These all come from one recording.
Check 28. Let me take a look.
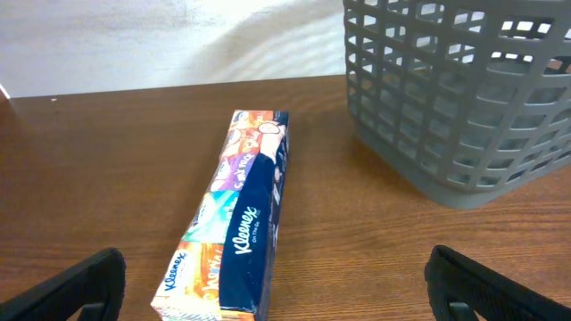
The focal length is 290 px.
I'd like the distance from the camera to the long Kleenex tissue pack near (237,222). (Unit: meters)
0.236 metres

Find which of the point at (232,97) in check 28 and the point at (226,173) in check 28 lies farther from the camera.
the point at (232,97) in check 28

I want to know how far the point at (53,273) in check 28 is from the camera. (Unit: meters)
0.276 metres

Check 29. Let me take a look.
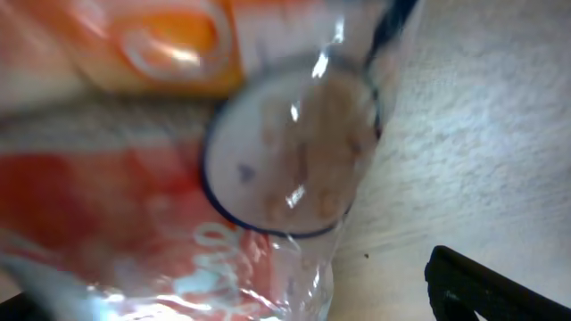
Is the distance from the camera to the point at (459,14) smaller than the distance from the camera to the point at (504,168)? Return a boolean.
true

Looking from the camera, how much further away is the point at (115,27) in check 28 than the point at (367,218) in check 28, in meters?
0.223 metres

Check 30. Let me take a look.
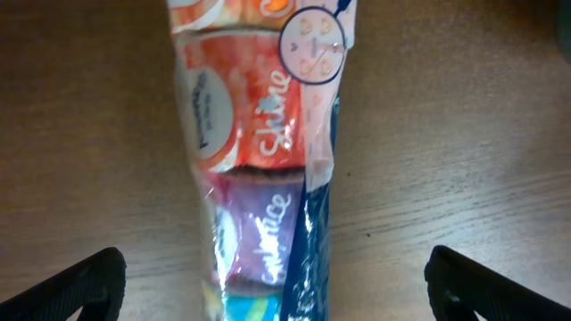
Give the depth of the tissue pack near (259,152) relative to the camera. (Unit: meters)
0.113 metres

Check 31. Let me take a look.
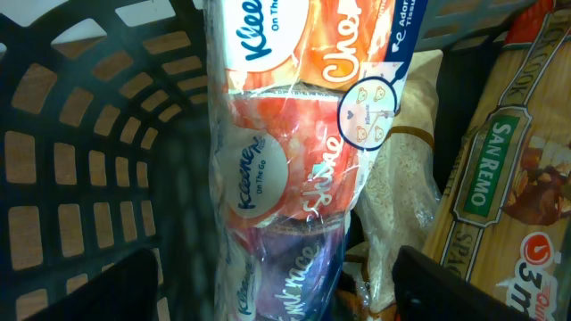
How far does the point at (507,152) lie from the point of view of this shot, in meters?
0.176 metres

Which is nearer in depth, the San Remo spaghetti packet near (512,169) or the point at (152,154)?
the San Remo spaghetti packet near (512,169)

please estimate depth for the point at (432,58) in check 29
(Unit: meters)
0.096 metres

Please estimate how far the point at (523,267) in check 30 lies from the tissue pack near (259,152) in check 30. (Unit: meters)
0.230 metres

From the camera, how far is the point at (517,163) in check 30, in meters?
0.191 metres

